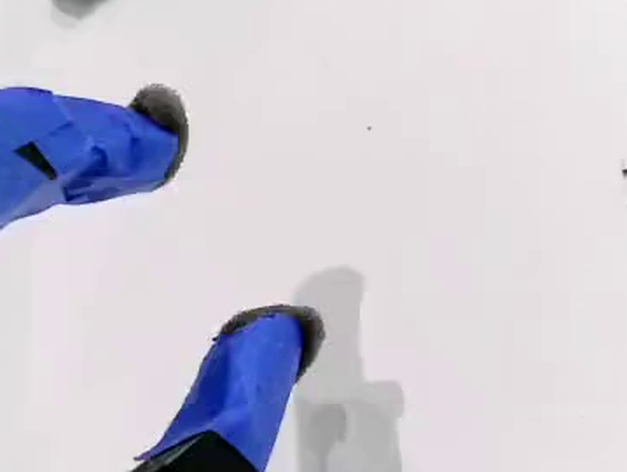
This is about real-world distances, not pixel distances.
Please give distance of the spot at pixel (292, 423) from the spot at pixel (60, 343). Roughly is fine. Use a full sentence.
The distance of the spot at pixel (292, 423) from the spot at pixel (60, 343) is about 11 centimeters.
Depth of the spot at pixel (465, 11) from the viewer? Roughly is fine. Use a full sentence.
Seen from the camera, the spot at pixel (465, 11) lies at a depth of 17 centimeters.
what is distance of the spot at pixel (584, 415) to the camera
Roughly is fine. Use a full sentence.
The spot at pixel (584, 415) is at a depth of 12 centimeters.
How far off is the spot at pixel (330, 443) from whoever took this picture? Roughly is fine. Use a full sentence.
From the lens, the spot at pixel (330, 443) is about 16 centimeters away.
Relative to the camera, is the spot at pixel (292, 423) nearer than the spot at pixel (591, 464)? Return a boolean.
false
